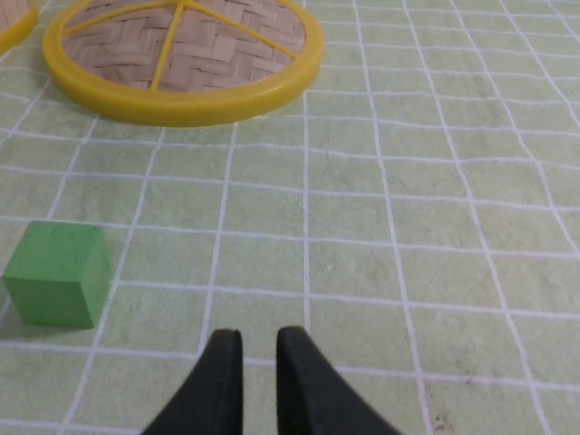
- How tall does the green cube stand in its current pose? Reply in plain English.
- It's 1.4 inches tall.
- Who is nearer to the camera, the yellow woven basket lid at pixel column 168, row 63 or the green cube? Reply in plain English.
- Pretty sure it's the green cube.
